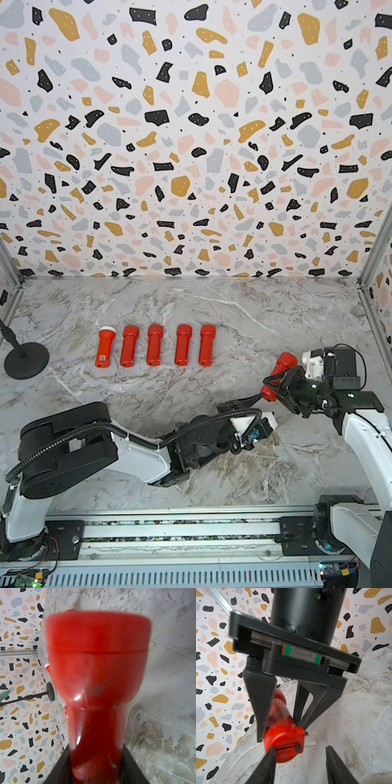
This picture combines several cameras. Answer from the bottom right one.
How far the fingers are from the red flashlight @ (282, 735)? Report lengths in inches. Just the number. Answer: 0.8
